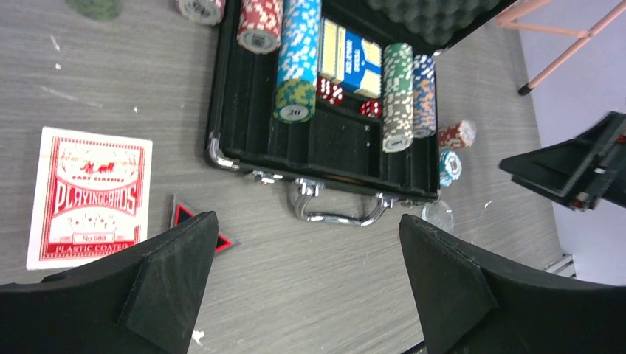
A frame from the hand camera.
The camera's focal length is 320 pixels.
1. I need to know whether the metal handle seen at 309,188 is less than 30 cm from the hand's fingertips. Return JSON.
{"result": true}
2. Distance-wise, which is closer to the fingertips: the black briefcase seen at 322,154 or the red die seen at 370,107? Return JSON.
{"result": "black briefcase"}
